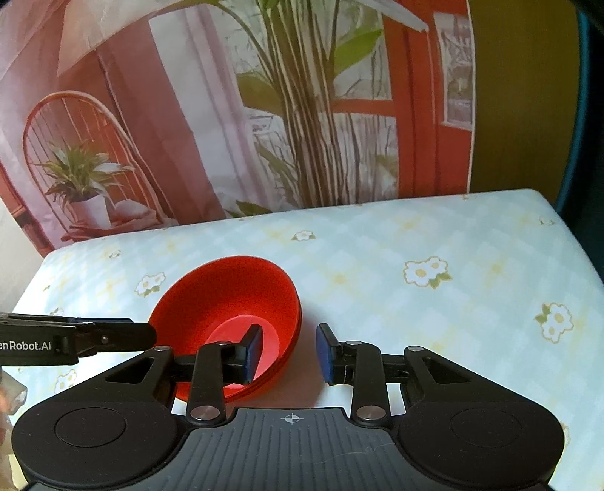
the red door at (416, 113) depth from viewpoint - 28.4 cm
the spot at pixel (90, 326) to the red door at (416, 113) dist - 37.9 cm
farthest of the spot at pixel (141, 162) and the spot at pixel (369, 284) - The spot at pixel (141, 162)
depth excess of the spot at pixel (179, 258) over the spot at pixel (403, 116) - 5.5 cm
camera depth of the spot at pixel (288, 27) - 23.7 cm
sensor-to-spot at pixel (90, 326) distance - 13.1 cm
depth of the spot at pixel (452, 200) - 30.9 cm
